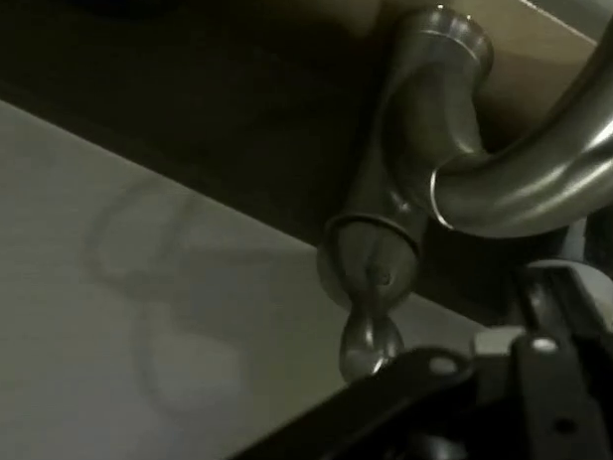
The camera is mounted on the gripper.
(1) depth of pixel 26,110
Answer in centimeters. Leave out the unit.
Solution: 45.4
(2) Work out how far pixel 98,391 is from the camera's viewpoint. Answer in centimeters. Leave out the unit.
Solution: 41.4
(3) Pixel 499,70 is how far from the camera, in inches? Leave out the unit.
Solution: 16.9
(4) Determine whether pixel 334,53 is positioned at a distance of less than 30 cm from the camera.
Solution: no
